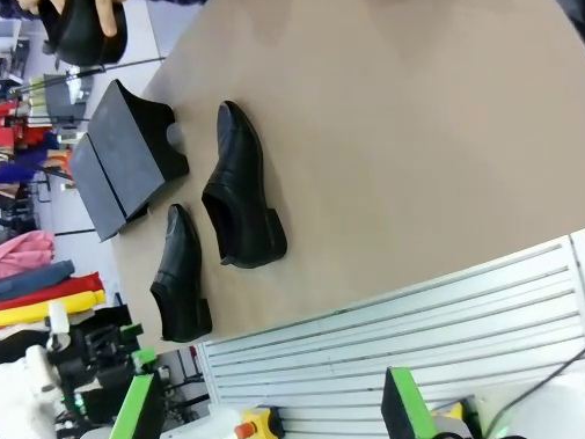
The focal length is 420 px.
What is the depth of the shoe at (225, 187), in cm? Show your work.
Real span ≈ 9.3 cm
Edge pixels: (203, 194), (262, 178)
Apparent span = sqrt((262 - 203)^2 + (194 - 178)^2) = 61 px
Depth = focal length * real span / apparent span = 420 * 9.3 / 61 = 64.0 cm
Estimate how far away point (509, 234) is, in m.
0.38
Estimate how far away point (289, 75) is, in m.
0.57
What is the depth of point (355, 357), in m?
0.74
